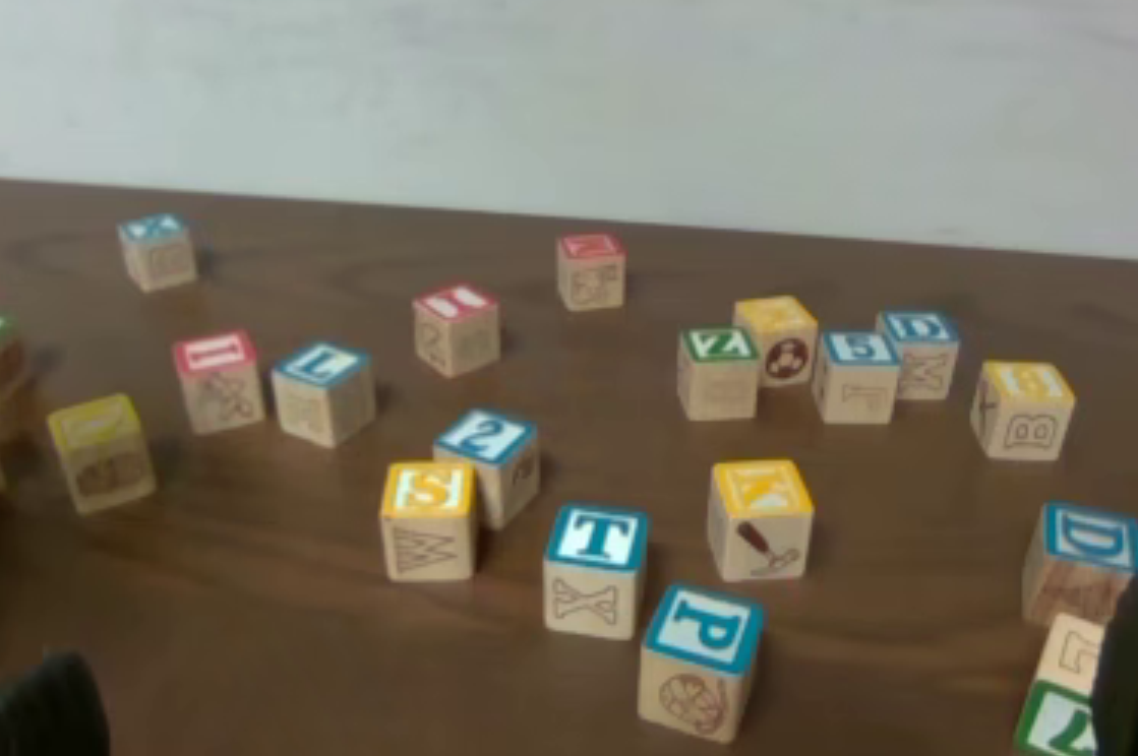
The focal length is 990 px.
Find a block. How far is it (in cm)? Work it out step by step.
Pixel: (703, 638)
Edges: (683, 731), (712, 594)
Apparent span = sqrt((712 - 683)^2 + (731 - 594)^2) = 140 px
True span: about 4.1 cm
Depth = focal length * true span / apparent span = 990 * 4.1 / 140 = 29.0 cm
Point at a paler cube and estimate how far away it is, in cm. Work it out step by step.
Pixel: (492, 443)
Edges: (464, 415), (529, 500)
Apparent span = sqrt((529 - 464)^2 + (500 - 415)^2) = 107 px
True span: about 4.1 cm
Depth = focal length * true span / apparent span = 990 * 4.1 / 107 = 37.9 cm
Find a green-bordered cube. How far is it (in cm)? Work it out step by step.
Pixel: (715, 349)
Edges: (718, 327), (718, 419)
Apparent span = 419 - 327 = 92 px
True span: about 4.0 cm
Depth = focal length * true span / apparent span = 990 * 4.0 / 92 = 43.0 cm
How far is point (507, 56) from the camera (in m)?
0.58
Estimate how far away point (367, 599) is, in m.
0.34
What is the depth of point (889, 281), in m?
0.55
